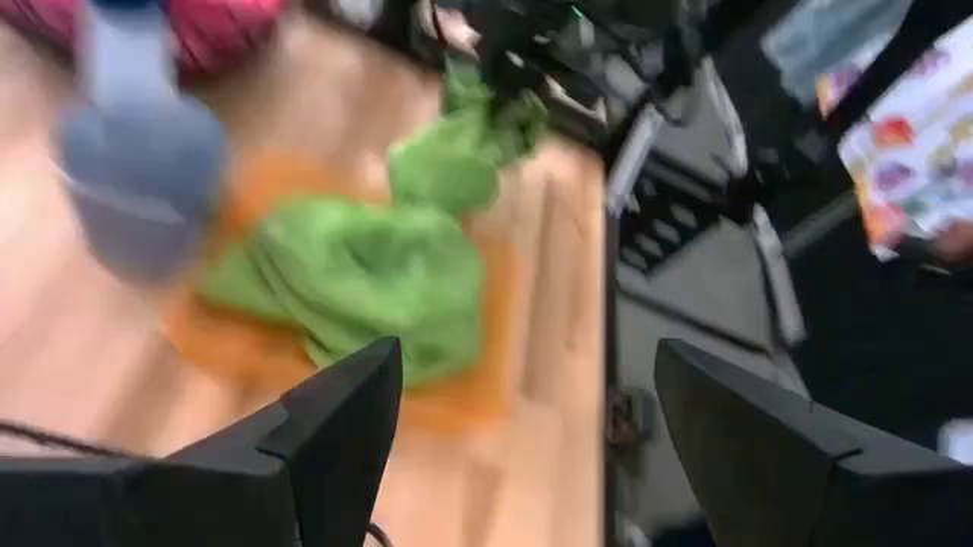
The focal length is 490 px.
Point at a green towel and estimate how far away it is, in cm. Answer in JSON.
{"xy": [359, 272], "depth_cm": 38.6}
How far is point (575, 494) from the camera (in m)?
0.451
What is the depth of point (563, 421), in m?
0.486
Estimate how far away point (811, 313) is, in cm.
215.6
